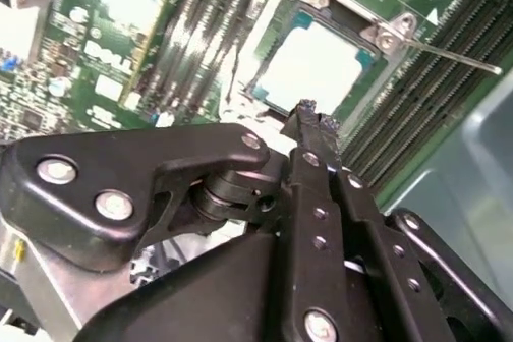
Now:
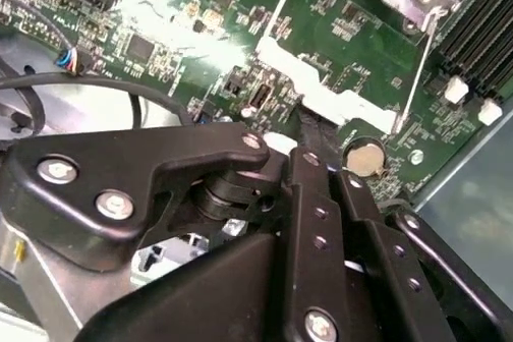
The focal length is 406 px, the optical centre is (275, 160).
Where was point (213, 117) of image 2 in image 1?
hidden
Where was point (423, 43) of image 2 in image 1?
hidden
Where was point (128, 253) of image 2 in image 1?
on the gripper
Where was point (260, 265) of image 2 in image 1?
on the gripper
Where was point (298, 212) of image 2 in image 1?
on the gripper
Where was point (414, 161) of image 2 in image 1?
hidden
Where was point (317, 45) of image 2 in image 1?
hidden
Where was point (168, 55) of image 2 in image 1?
hidden
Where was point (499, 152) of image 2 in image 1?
hidden
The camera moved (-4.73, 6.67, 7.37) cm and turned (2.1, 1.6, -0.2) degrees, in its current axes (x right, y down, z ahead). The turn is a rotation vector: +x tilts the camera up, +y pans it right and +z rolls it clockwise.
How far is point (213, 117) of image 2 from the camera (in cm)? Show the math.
In image 1: hidden, so can't triangulate
Estimated depth ≈ 20.5 cm
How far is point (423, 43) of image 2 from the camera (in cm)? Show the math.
In image 1: hidden, so can't triangulate
Estimated depth ≈ 18.2 cm
